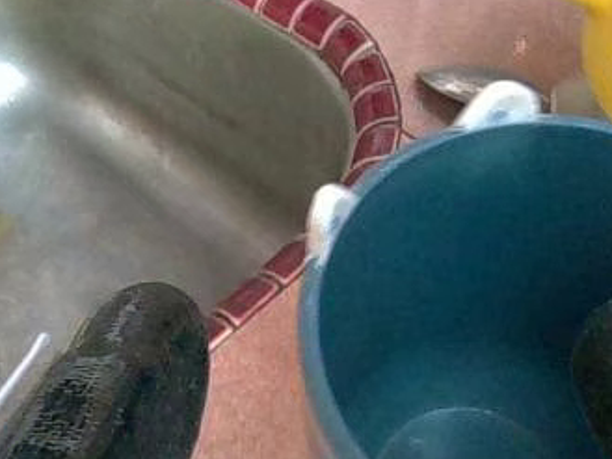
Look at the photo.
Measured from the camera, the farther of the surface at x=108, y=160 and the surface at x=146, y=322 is the surface at x=108, y=160.
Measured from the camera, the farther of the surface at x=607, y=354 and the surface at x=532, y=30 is the surface at x=532, y=30.
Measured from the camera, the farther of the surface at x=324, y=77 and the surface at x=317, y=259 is the surface at x=324, y=77.
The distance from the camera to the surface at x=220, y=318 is 9 inches.
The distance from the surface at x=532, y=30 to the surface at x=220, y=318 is 7 inches.
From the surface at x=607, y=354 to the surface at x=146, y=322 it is 2 inches.
